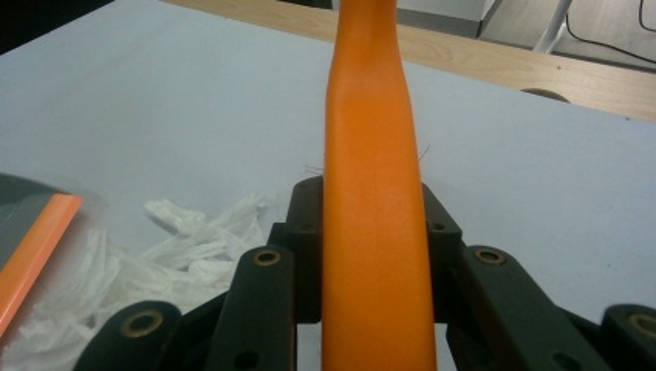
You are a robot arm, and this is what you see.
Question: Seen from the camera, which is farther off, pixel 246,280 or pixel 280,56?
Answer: pixel 280,56

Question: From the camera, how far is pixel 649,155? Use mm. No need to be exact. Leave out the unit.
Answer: 215

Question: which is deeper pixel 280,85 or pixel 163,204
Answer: pixel 280,85

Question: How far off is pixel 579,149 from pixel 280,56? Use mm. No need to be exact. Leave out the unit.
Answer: 260

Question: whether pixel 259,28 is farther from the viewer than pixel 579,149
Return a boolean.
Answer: True

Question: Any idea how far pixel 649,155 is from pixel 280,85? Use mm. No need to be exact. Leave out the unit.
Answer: 271

